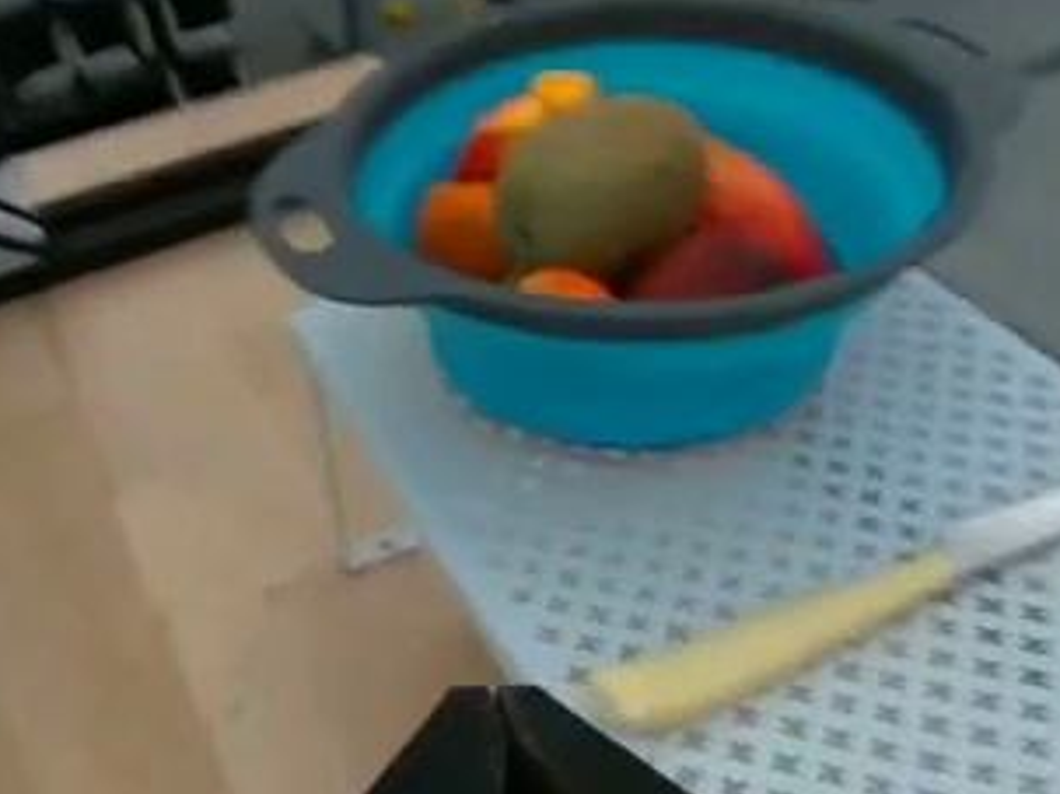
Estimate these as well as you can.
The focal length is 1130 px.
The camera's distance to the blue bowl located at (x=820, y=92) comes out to 0.384 m.
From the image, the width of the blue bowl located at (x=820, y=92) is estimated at 0.200 m.
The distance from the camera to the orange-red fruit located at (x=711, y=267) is 0.319 m.
